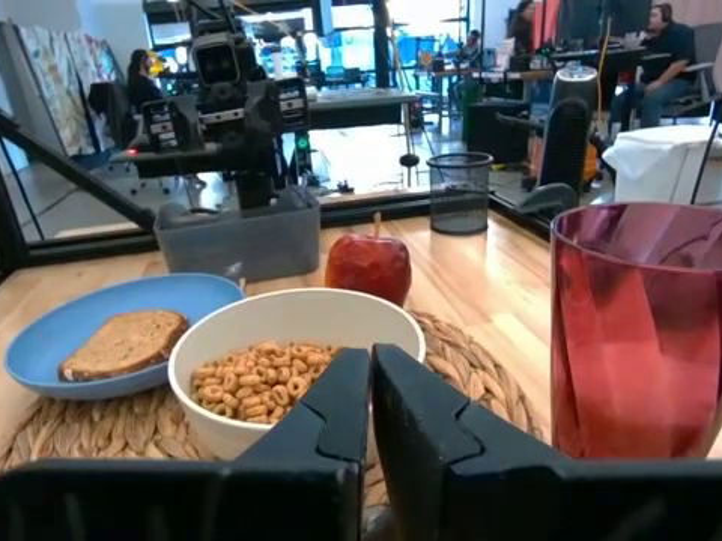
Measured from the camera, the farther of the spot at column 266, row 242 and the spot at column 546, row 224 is the spot at column 546, row 224.
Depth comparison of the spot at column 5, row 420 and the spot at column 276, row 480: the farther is the spot at column 5, row 420.
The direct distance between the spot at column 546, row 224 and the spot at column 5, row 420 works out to 63.2 cm.
